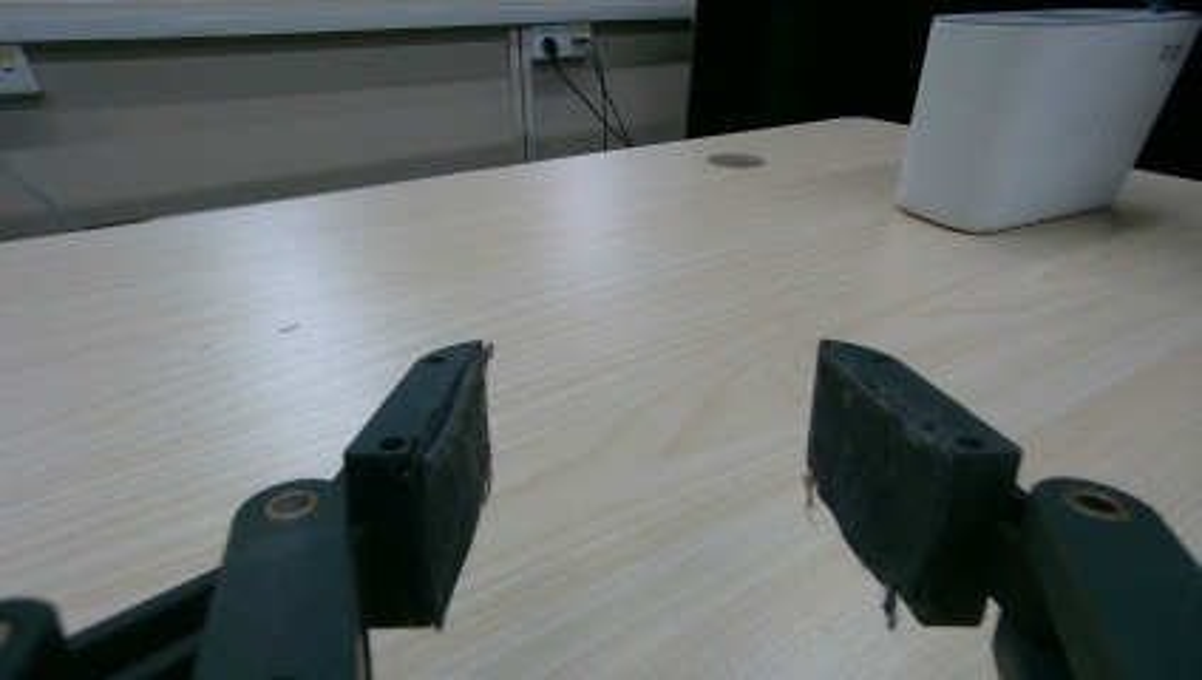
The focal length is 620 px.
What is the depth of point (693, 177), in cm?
46.7
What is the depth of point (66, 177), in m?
1.186
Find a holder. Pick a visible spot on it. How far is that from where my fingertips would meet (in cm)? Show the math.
Where the fingertips would meet: pixel (653, 381), depth ≈ 11.4 cm
Holder: pixel (1036, 120), depth ≈ 32.5 cm
Ahead = object depth - fingertip depth = 32.5 - 11.4 = 21.1 cm
Right of the fingertips ≈ 22.2 cm
Down from the fingertips ≈ -12.5 cm
Straight-line distance = √(ahead² + right² + down²) = √(21.1² + 22.2² + (-12.5)²) = 33.1 cm
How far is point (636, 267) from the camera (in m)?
0.321
